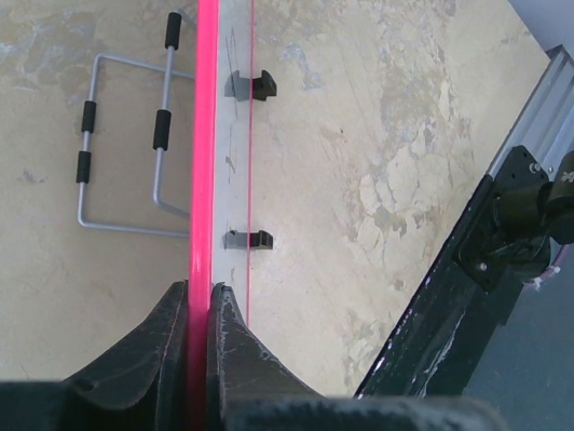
<question>Does point (151, 72) lie farther from the camera than point (365, 292)? Yes or no?</question>
<answer>no</answer>
<question>Is the gap between the camera and point (95, 224) smaller than 90 centimeters? Yes or no?</question>
<answer>yes</answer>
<question>How far from the camera would you say point (331, 123) is?</question>
<answer>around 51.2 centimeters</answer>
<question>When you look at this picture and think about how far things are from the camera, which would you say is nearer, point (259, 81) or point (15, 387)?</question>
<answer>point (15, 387)</answer>
<question>What distance is point (42, 342) from the camera at?</question>
<answer>around 34.0 centimeters</answer>
